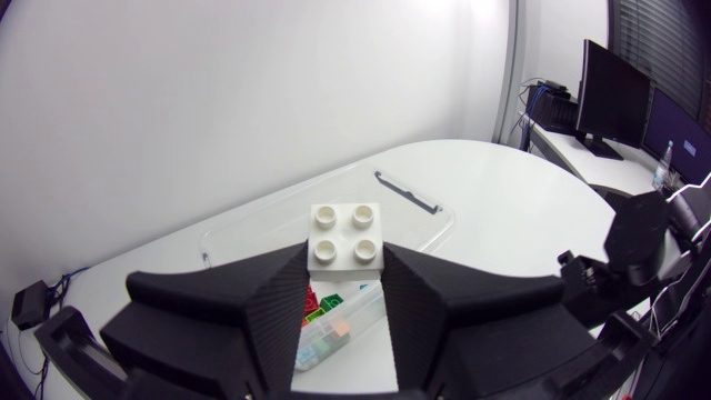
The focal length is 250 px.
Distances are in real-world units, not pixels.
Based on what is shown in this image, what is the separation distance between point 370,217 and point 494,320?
6.7cm

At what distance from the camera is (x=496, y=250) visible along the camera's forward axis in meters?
0.443

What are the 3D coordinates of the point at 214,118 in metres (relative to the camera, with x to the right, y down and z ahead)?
(-0.286, -0.138, 0.490)

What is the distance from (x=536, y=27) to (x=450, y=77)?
1396 millimetres

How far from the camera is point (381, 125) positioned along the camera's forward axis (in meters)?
0.783

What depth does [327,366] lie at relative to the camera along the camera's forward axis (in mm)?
289

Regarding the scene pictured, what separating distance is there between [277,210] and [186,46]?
1.278 feet

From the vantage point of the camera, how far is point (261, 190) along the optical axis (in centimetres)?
64.5

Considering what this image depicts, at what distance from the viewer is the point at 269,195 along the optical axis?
64.8 centimetres

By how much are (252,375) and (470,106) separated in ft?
4.069

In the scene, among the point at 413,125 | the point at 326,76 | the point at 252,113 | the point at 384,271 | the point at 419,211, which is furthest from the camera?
the point at 413,125

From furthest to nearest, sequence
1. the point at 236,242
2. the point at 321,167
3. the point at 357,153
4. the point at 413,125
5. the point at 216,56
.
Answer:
the point at 413,125
the point at 357,153
the point at 321,167
the point at 216,56
the point at 236,242

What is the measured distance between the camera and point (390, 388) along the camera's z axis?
0.833 ft

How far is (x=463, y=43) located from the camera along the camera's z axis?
0.836 m

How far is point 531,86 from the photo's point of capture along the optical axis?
1041 millimetres

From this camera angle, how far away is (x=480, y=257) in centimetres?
43.6

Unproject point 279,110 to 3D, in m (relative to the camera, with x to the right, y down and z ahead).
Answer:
(-0.157, -0.169, 0.574)

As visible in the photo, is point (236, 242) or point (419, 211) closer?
point (236, 242)

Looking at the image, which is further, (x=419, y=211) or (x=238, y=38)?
(x=238, y=38)

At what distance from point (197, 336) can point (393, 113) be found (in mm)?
818

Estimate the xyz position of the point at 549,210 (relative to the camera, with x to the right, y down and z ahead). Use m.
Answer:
(0.560, 0.081, 0.521)

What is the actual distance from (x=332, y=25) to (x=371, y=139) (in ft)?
1.230
